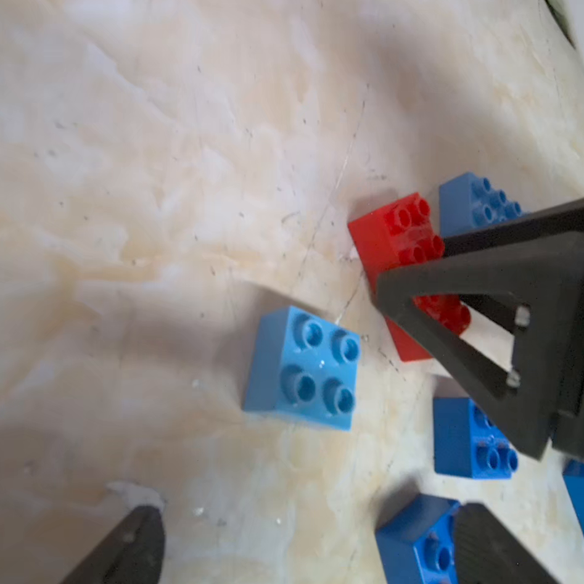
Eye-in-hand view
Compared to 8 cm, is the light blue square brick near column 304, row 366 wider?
nope

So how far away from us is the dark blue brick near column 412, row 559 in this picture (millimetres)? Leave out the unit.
148

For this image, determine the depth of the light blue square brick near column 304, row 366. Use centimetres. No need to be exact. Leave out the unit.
13

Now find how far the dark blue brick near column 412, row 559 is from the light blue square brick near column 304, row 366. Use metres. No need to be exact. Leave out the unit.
0.08

